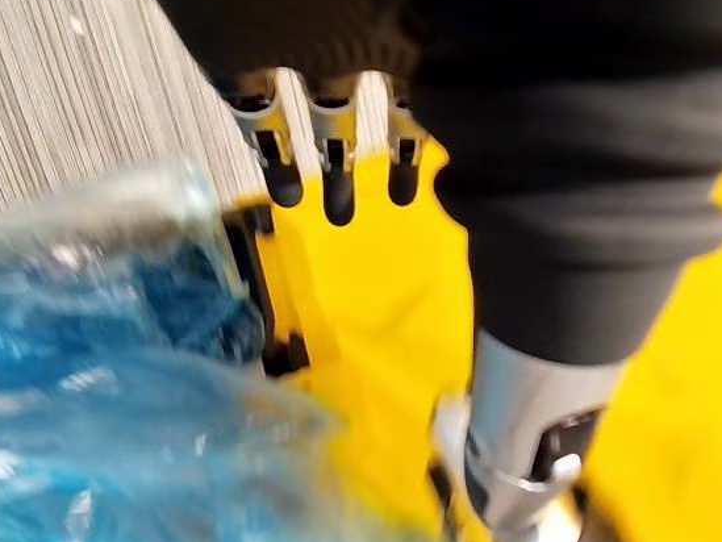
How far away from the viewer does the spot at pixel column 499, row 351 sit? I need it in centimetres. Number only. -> 7.3
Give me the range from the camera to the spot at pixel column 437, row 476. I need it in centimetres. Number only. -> 16.8
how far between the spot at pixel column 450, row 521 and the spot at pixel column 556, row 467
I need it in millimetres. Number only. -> 117
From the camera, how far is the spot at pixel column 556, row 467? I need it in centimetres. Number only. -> 8.3
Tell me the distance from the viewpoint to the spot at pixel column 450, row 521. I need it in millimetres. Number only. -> 176
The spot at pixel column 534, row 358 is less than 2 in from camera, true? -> nope
